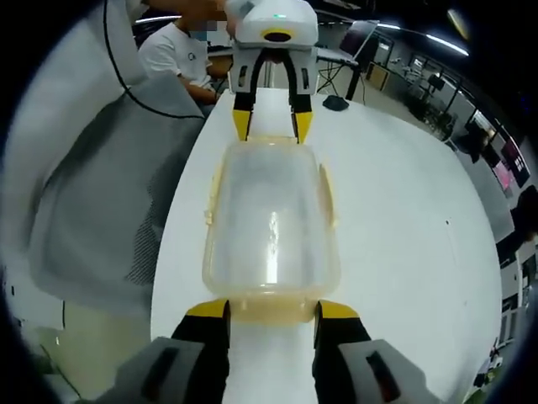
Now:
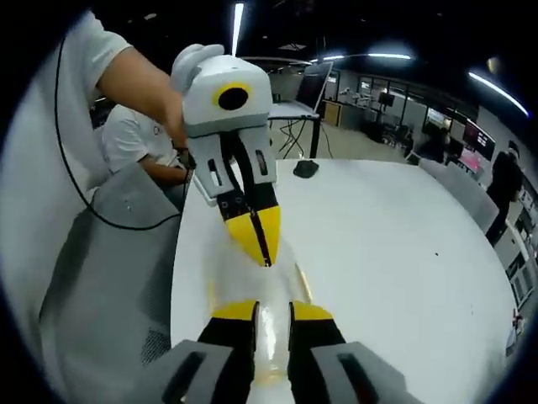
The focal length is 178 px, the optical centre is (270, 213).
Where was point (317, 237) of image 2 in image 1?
[332, 158]
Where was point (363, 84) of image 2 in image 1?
[416, 61]
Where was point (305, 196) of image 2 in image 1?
[329, 124]
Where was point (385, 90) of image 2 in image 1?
[437, 74]
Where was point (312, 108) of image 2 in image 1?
[352, 55]
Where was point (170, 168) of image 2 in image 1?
[201, 89]
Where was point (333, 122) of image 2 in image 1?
[377, 85]
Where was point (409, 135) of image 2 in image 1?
[451, 125]
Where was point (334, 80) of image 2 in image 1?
[387, 48]
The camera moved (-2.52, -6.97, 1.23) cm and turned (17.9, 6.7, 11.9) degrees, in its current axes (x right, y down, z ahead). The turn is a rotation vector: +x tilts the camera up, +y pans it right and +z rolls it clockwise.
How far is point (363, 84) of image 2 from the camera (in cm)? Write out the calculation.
Same point in image 1: (416, 61)
Lens distortion: too large to triangulate
Estimated depth ≈ 357.8 cm
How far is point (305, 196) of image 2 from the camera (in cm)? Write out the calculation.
Same point in image 1: (329, 124)
Lens distortion: too large to triangulate
Estimated depth ≈ 44.4 cm
